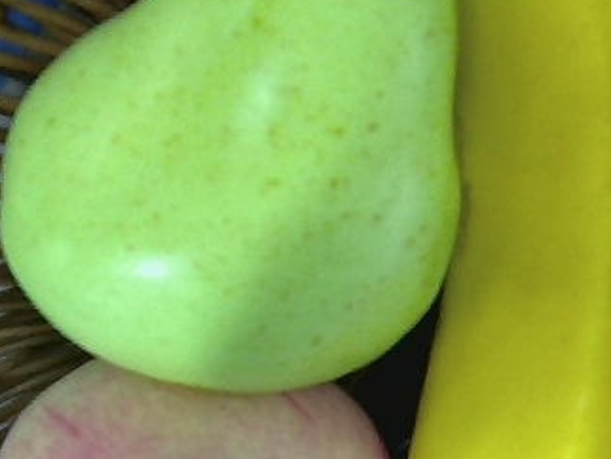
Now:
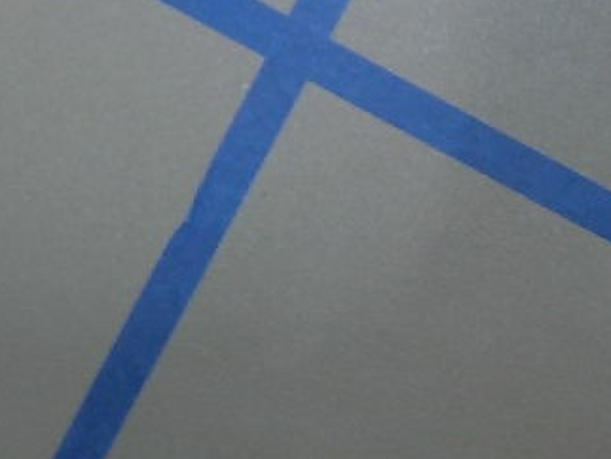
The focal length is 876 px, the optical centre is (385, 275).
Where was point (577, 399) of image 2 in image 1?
out of view
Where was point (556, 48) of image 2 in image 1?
out of view
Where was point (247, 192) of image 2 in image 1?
out of view
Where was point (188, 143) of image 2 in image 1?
out of view
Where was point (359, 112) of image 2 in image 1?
out of view
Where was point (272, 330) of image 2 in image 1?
out of view
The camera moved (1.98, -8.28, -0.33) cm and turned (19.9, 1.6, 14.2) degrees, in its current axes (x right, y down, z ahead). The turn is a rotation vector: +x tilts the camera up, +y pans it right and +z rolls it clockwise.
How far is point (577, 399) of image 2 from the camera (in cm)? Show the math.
In image 1: out of view, so can't triangulate
Depth ≈ 19.4 cm
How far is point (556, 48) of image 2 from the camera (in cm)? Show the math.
In image 1: out of view, so can't triangulate
Depth ≈ 18.8 cm
